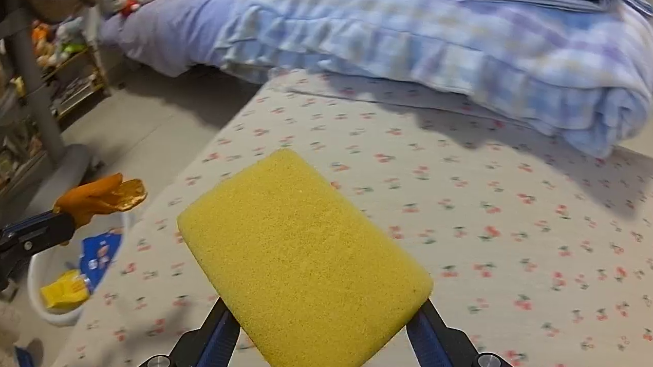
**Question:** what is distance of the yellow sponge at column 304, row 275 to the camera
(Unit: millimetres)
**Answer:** 101 mm

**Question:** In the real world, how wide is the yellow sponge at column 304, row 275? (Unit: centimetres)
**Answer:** 5.6 cm

